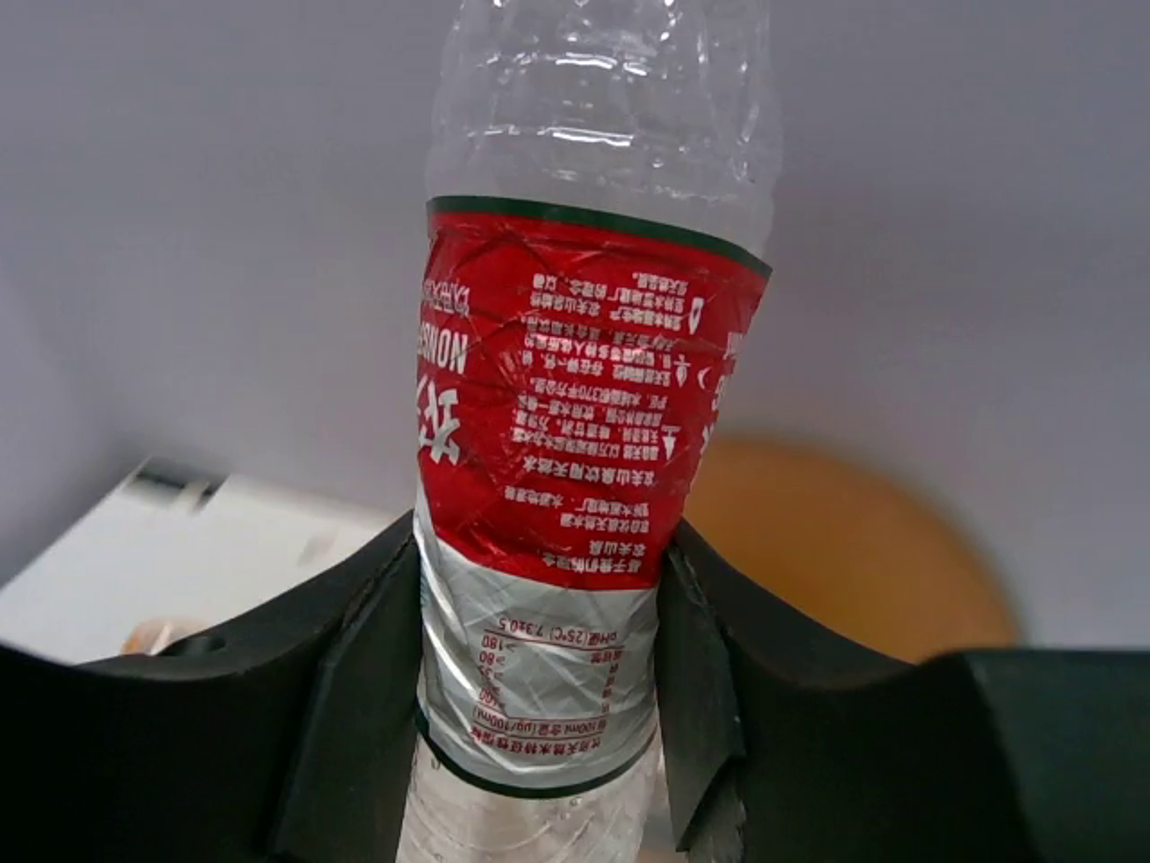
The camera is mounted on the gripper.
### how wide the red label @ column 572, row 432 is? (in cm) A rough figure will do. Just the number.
5

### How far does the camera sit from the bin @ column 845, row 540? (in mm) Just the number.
412

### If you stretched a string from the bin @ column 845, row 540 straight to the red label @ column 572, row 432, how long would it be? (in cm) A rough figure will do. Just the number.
36

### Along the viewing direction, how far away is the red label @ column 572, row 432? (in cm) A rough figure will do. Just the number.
10

